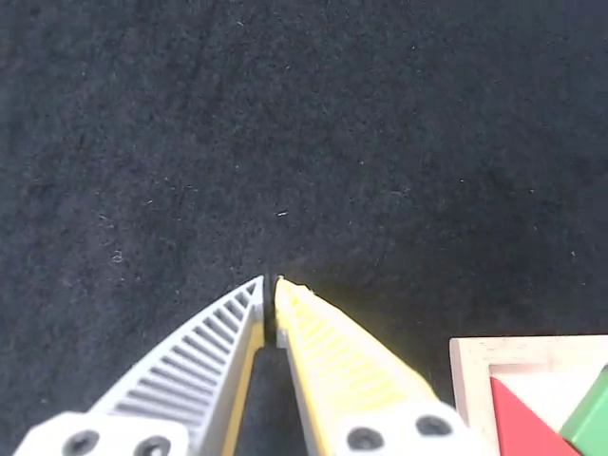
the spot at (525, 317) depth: 17.3 cm.
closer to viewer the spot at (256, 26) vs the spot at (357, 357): The spot at (357, 357).
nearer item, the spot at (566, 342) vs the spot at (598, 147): The spot at (566, 342).
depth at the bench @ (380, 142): 19.0 cm.
